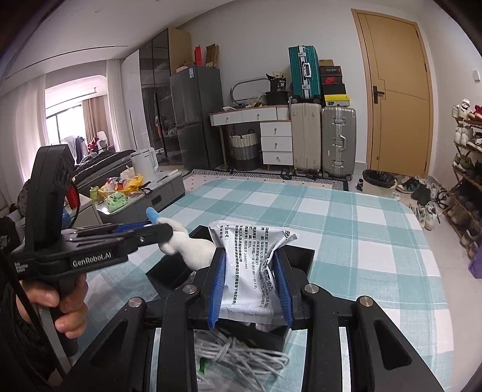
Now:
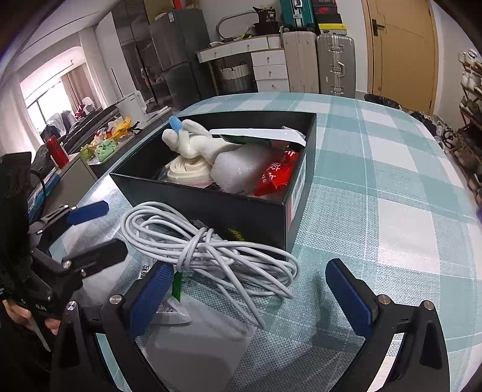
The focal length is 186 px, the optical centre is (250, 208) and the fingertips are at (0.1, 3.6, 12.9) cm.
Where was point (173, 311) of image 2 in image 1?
[201, 381]
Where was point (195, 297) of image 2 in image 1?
[215, 372]
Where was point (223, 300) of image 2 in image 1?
[236, 375]
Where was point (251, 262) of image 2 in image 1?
[259, 359]
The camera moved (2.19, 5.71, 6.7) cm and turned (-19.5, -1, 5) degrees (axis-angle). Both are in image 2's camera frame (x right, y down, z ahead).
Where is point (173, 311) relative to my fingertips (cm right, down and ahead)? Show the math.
In image 1: (201, 381)
Lens distortion: large, but it mostly cancels out here
Without the rotation = (201, 381) rotated by (19.5, 1, -5) degrees = (224, 291)
Shift in x = 224 - 173 = 51 px
Pixels from centre = 224 - 250 = -26 px
Depth = (focal length * move right - pixels from centre * move ahead) / shift = (186 * 2.19 - (-26) * 6.7) / 51 = (407.34 - (-174.2)) / 51 = 581.54 / 51 = 11.4 cm
Right of the camera: about -5.7 cm
Down from the camera: about 7.6 cm
Offset = (right, down, depth) - fingertips = (-5.7, 7.6, 11.4) - (0.1, 3.6, 12.9) = (-5.8, 4.0, -1.5) cm
Between the fingers? no
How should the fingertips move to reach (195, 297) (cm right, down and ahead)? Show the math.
In image 1: (215, 372)
Lens distortion: large, but it mostly cancels out here
Without the rotation = (215, 372) rotated by (19.5, 1, -5) degrees = (234, 284)
Shift in x = 234 - 195 = 39 px
Pixels from centre = 234 - 250 = -16 px
Depth = (focal length * move right - pixels from centre * move ahead) / shift = (186 * 2.19 - (-16) * 6.7) / 39 = (407.34 - (-107.2)) / 39 = 514.54 / 39 = 13.2 cm
Right of the camera: about -4.4 cm
Down from the camera: about 7.1 cm
Offset = (right, down, depth) - fingertips = (-4.4, 7.1, 13.2) - (0.1, 3.6, 12.9) = (-4.5, 3.5, 0.3) cm
Between the fingers? no
